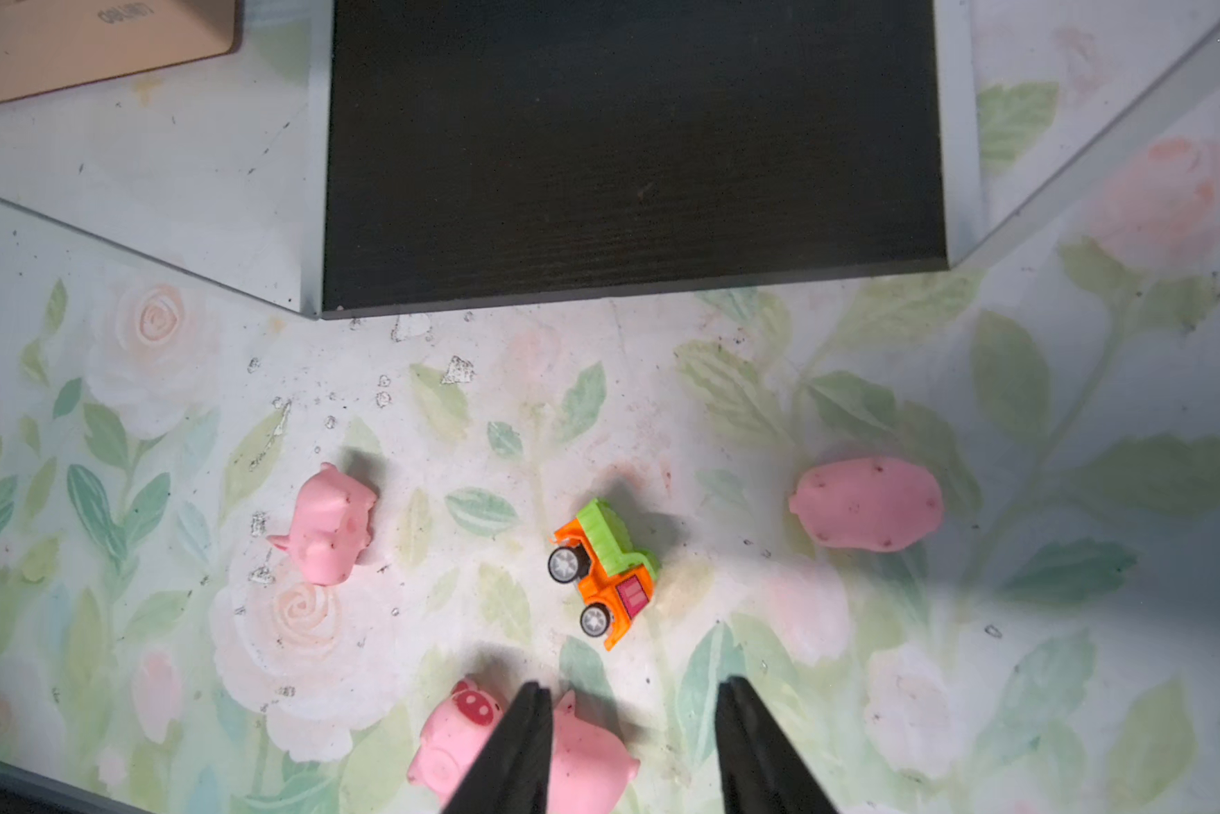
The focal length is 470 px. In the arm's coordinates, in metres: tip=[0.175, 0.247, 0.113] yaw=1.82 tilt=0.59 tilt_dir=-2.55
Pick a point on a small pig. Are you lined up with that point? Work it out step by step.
Small pig: at (460, 724)
Spot straight below the gripper: (678, 582)
Offset right in the image ≈ -0.081 m
Offset up in the image ≈ -0.047 m
Image right, in the arm's axes = (cos(yaw), sin(yaw)) = (cos(1.82), sin(1.82)) = (-0.247, 0.969)
Image up, in the arm's axes = (-sin(yaw), cos(yaw)) = (-0.969, -0.247)
Move = offset right × image right + offset up × image up = -0.081 × (-0.247, 0.969) + (-0.047) × (-0.969, -0.247) = (0.066, -0.067) m
New position = tip + move = (0.175, 0.247) + (0.066, -0.067) = (0.241, 0.180) m
Distance to move = √(0.066² + (-0.067)²) = 0.094 m
Lined up (within 0.02 m)? 0.094 ≥ 0.02, so no
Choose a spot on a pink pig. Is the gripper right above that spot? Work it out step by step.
Pink pig: at (326, 539)
Spot straight below the gripper: (678, 582)
Offset right in the image ≈ -0.149 m
Offset up in the image ≈ 0.015 m
Image right, in the arm's axes = (cos(yaw), sin(yaw)) = (cos(1.82), sin(1.82)) = (-0.247, 0.969)
Image up, in the arm's axes = (-sin(yaw), cos(yaw)) = (-0.969, -0.247)
Move = offset right × image right + offset up × image up = -0.149 × (-0.247, 0.969) + 0.015 × (-0.969, -0.247) = (0.022, -0.148) m
New position = tip + move = (0.175, 0.247) + (0.022, -0.148) = (0.197, 0.099) m
Distance to move = √(0.022² + (-0.148)²) = 0.150 m
Lined up (within 0.02 m)? 0.150 ≥ 0.02, so no
